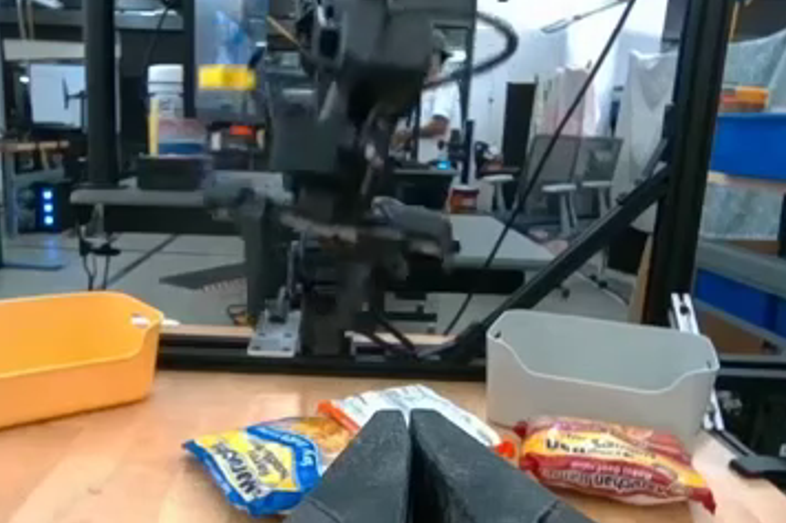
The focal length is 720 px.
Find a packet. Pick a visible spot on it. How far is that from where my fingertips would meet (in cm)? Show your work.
Where the fingertips would meet: pixel (407, 451), depth ≈ 11.0 cm
Packet: pixel (617, 462), depth ≈ 50.6 cm
Forward = object depth - fingertip depth = 50.6 - 11.0 = 39.6 cm
Right of the fingertips ≈ 18.5 cm
Down from the fingertips ≈ 7.7 cm
Distance = sqrt(forward^2 + right^2 + down^2) = sqrt(39.6^2 + 18.5^2 + 7.7^2) = 44.4 cm
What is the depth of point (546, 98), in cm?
528.5
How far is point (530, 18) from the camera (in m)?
5.327
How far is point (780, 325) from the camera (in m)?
2.521
